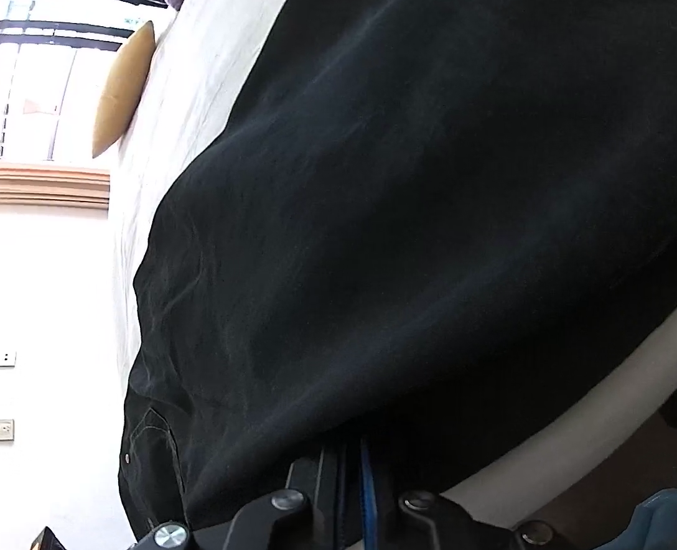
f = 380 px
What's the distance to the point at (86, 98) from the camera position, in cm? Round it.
Its depth is about 268 cm.
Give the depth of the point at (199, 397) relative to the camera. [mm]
It's about 211 mm away.
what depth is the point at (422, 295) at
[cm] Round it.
Approximately 10 cm.
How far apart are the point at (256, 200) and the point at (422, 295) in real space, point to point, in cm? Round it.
It comes to 10 cm.
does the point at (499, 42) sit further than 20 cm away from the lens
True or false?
False.
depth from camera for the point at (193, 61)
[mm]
416 mm or so.
